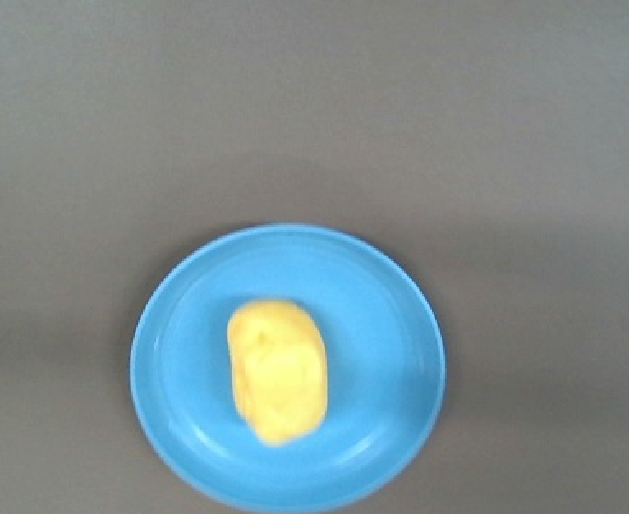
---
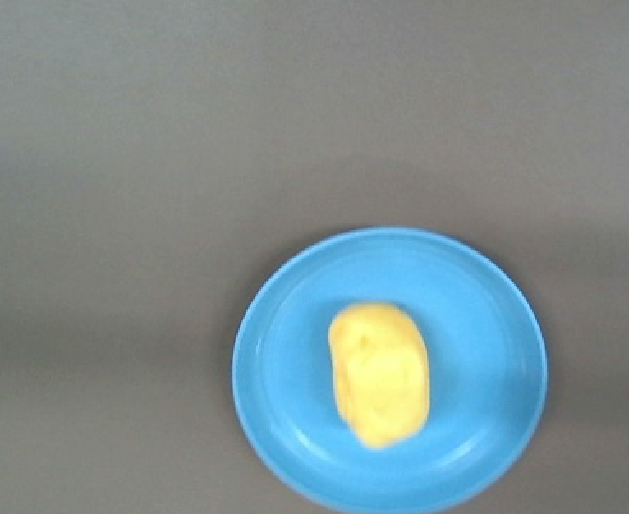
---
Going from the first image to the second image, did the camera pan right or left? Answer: Left.
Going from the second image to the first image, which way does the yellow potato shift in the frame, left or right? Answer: Left.
